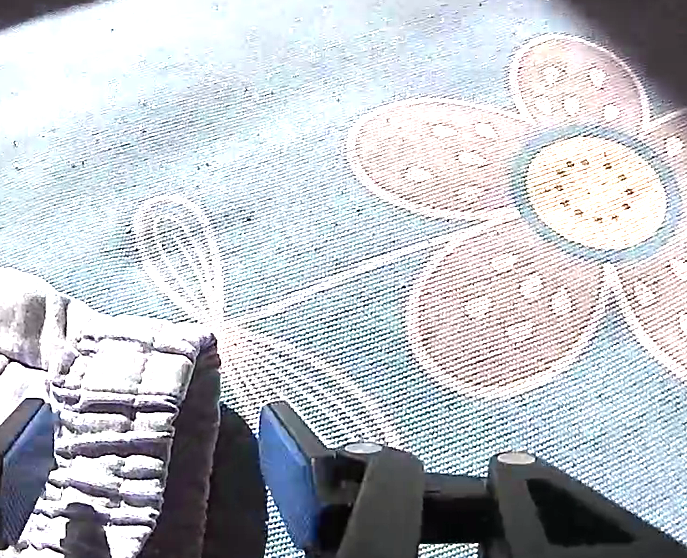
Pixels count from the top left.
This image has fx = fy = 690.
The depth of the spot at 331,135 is 237mm.
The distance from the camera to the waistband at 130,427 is 144mm.
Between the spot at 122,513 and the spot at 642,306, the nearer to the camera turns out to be the spot at 122,513.
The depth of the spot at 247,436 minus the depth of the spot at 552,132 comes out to -45mm.
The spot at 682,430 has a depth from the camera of 179mm.
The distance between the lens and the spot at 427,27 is 260mm.
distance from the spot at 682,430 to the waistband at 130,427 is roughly 148mm
